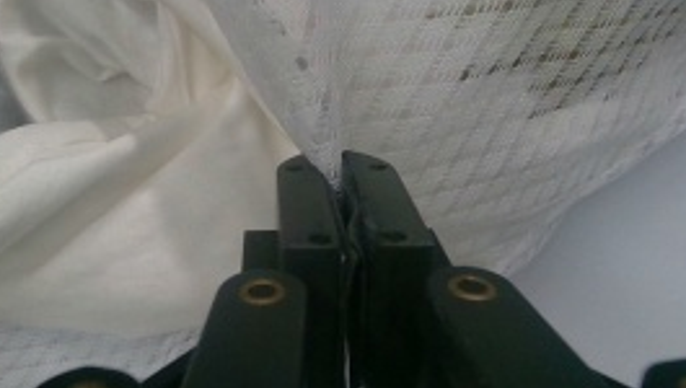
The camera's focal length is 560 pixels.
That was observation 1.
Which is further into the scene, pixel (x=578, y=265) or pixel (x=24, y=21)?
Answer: Pixel (x=578, y=265) lies farther out.
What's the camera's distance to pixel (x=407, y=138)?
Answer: About 5.1 inches.
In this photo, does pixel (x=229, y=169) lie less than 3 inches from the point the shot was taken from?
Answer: no
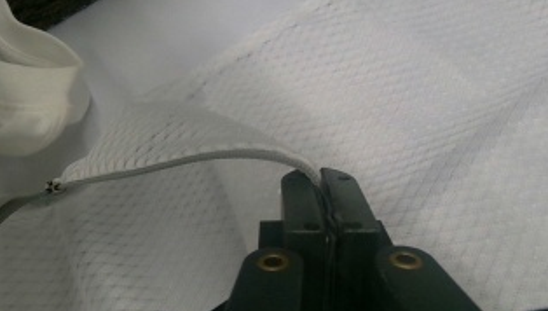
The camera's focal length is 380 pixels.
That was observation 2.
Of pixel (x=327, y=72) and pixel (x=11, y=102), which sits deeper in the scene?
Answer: I'd go with pixel (x=327, y=72).
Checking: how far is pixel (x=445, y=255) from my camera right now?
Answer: Somewhere near 6.3 inches.
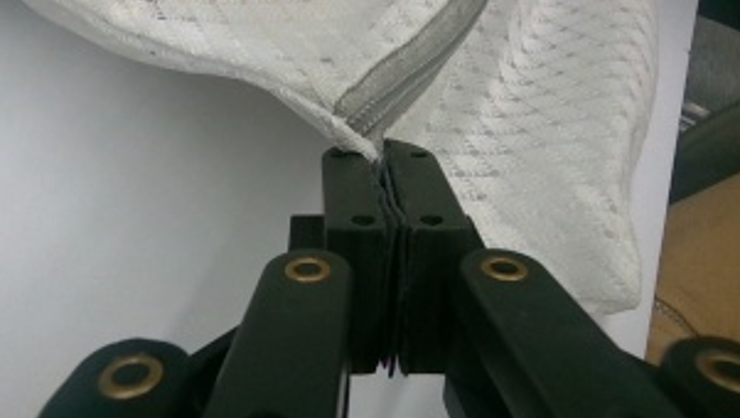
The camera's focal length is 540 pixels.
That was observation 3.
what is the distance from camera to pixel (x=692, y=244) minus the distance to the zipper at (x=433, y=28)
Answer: Roughly 3.6 inches farther from the camera.
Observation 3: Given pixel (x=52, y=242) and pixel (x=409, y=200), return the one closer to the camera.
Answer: It looks like pixel (x=409, y=200) is nearer.
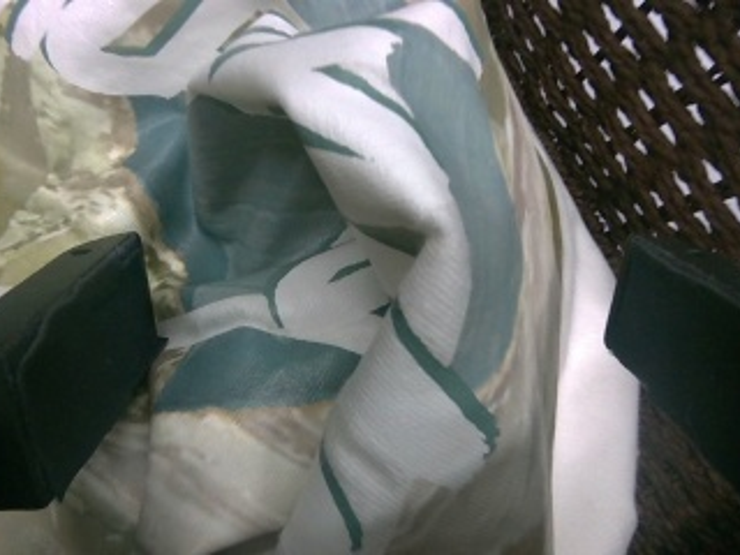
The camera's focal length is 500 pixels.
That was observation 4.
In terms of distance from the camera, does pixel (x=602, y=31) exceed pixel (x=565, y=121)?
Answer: no
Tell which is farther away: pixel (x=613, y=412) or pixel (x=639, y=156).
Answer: Pixel (x=639, y=156) is deeper.
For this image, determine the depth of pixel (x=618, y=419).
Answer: That's 5.3 inches.
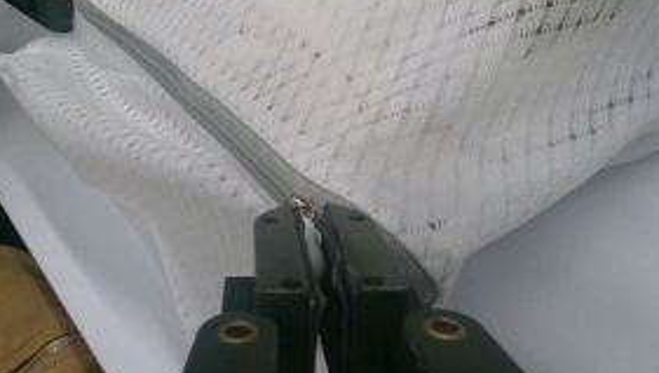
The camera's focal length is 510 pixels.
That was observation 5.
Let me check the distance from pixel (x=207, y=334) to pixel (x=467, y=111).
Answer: I'd say 4.3 inches.
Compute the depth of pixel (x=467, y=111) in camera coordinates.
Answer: Close to 6.0 inches.
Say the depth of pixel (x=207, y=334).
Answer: Its depth is about 2.6 inches.
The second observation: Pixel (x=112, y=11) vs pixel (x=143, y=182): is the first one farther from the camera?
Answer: yes
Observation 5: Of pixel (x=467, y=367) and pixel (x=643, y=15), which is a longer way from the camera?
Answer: That's pixel (x=643, y=15).
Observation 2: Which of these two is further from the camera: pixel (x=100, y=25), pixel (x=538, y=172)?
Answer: The farther one is pixel (x=100, y=25).
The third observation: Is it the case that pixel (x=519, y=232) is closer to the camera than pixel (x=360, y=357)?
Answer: no
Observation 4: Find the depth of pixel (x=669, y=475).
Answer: Maybe 6.7 inches.
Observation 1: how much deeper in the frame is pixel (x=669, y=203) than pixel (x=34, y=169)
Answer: Looks like 3.7 inches.
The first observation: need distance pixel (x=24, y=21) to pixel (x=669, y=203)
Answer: ~8.0 inches
